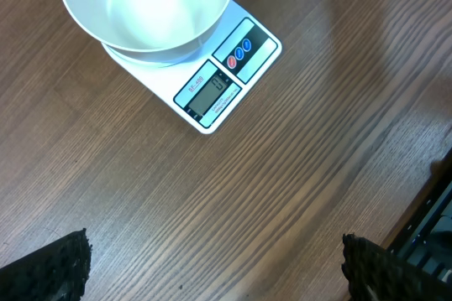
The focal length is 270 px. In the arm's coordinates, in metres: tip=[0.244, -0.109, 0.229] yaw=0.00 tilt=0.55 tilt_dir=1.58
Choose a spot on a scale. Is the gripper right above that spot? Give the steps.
Scale: at (202, 85)
Spot straight below the gripper: (223, 198)
Error right in the picture ≈ -0.026 m
Error up in the picture ≈ 0.135 m
Picture right, in the arm's axes = (cos(yaw), sin(yaw)) = (cos(0.00), sin(0.00)) = (1.000, 0.000)
Picture up, in the arm's axes = (-sin(yaw), cos(yaw)) = (0.000, 1.000)
Move = error right · picture right + error up · picture up = -0.026 · (1.000, 0.000) + 0.135 · (0.000, 1.000) = (-0.026, 0.135) m
Target = tip + move = (0.244, -0.109) + (-0.026, 0.135) = (0.218, 0.026) m
Distance to move = √((-0.026)² + 0.135²) = 0.137 m
Lined up (within 0.02 m)? 0.137 ≥ 0.02, so no
